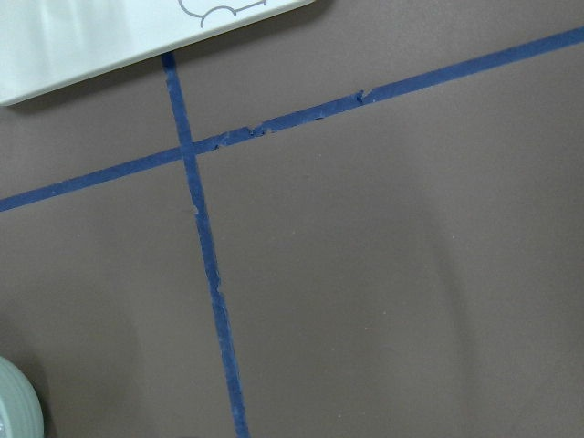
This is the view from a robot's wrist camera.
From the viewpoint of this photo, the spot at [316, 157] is 29 cm away.
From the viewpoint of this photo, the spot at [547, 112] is 27 cm away.
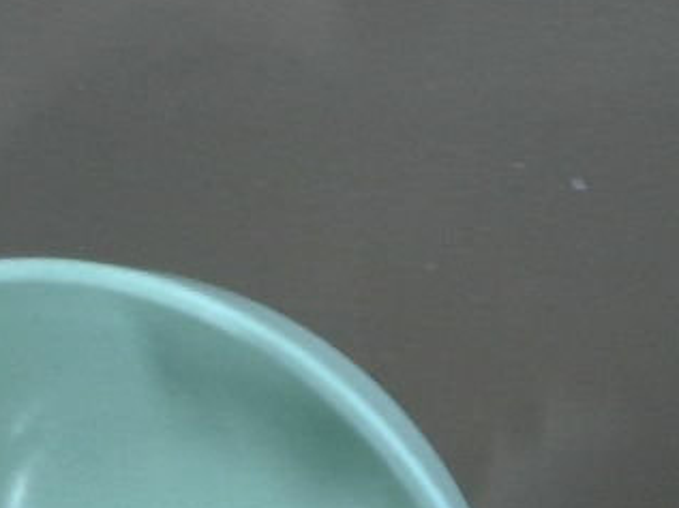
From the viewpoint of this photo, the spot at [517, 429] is 22 cm away.
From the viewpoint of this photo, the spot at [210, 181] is 24 cm away.
